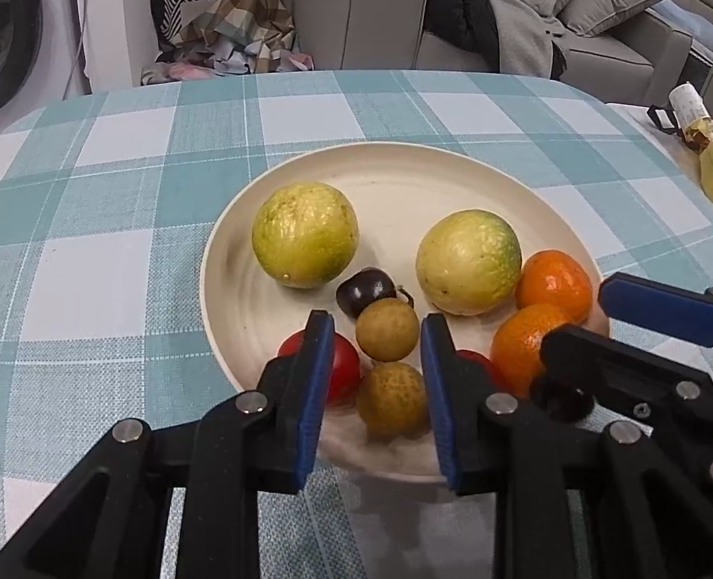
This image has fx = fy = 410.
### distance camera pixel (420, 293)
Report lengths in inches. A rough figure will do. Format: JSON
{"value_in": 8}

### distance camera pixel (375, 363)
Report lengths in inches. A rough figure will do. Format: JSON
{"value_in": 7}

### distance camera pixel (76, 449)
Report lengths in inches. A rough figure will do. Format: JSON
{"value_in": 5}

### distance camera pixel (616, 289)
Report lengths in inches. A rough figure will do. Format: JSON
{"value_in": 5}

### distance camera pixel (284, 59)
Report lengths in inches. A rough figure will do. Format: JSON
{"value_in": 42}

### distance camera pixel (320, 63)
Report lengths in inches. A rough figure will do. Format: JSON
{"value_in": 38}

